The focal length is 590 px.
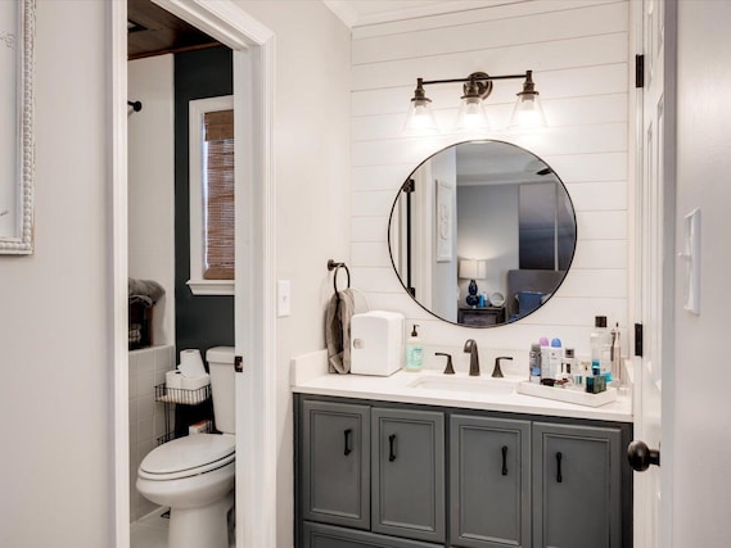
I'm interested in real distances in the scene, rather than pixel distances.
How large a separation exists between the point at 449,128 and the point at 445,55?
350mm

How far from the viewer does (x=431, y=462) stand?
7.30 feet

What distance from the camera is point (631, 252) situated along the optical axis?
94.0 inches

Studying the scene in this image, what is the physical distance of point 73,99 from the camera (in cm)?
133

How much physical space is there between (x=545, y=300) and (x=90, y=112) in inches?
77.8

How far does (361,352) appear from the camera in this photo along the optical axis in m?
2.67

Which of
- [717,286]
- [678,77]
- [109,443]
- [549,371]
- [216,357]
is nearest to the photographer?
[717,286]

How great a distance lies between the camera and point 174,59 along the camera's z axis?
3.19 metres

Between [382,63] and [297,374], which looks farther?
[382,63]

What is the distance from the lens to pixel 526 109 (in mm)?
2512

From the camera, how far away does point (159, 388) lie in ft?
10.2

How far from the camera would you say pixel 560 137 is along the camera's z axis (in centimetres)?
260

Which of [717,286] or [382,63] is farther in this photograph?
[382,63]

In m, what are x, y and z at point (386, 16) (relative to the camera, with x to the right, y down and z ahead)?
(0.10, -1.26, 2.85)

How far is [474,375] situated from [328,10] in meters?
1.80

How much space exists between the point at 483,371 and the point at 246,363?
1135mm

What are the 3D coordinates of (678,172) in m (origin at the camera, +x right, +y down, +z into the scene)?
(0.43, -0.14, 0.80)

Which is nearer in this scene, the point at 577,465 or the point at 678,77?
the point at 678,77

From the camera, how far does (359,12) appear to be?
2880 millimetres

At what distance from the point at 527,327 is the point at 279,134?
4.54 ft

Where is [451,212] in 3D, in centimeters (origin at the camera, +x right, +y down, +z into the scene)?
(41, -29, 280)

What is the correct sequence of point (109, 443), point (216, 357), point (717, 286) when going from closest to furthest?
point (717, 286) → point (109, 443) → point (216, 357)

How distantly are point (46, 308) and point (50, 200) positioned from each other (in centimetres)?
23
